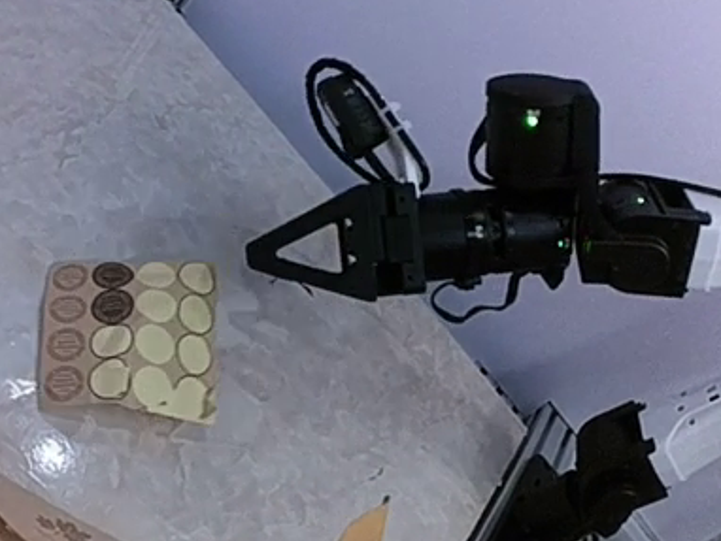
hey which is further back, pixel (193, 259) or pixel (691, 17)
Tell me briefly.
Pixel (691, 17) is deeper.

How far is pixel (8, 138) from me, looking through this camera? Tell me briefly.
454 mm or so.

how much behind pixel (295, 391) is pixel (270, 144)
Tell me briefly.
About 217 mm.

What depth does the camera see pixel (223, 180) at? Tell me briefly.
The camera is 618 mm from pixel (223, 180).

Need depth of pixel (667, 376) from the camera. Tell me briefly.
Roughly 709 mm from the viewpoint.

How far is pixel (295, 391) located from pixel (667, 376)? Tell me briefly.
I'd say 454 mm.

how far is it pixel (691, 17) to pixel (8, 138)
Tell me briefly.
That's roughly 651 mm.

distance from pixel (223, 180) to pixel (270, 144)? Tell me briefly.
118 mm or so.

